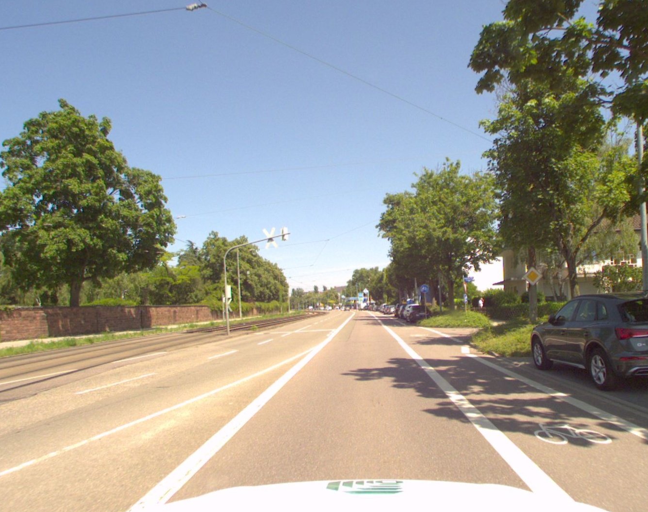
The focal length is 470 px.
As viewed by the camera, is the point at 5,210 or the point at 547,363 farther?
the point at 5,210

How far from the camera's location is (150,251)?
37.8 metres

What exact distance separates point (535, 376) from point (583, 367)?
132 centimetres

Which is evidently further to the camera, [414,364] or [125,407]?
[414,364]

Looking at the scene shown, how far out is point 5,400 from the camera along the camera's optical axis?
942 centimetres

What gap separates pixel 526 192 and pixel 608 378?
10.7 meters

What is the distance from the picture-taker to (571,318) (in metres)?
8.98

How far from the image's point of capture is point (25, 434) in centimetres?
643

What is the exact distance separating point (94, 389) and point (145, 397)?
2.11m

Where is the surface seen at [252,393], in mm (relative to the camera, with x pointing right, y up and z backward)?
(-1226, -2425, -8274)

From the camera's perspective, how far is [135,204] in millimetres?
38583

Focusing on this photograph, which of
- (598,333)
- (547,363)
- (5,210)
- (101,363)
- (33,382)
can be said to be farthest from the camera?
(5,210)

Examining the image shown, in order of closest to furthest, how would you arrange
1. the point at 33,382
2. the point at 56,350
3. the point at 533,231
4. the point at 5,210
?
the point at 33,382 → the point at 533,231 → the point at 56,350 → the point at 5,210

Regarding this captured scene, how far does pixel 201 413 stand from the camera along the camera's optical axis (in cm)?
699

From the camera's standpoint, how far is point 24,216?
33.9 meters

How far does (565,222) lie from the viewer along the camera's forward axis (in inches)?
646

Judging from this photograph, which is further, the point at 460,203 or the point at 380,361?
the point at 460,203

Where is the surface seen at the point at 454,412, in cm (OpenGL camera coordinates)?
(185, -217, -629)

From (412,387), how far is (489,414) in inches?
93.1

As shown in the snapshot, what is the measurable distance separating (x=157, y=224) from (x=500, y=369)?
107 feet

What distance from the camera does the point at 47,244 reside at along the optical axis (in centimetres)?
3025

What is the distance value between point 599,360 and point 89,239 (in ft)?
102

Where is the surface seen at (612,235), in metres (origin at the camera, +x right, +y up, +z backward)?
(18.03, 1.26, -28.25)
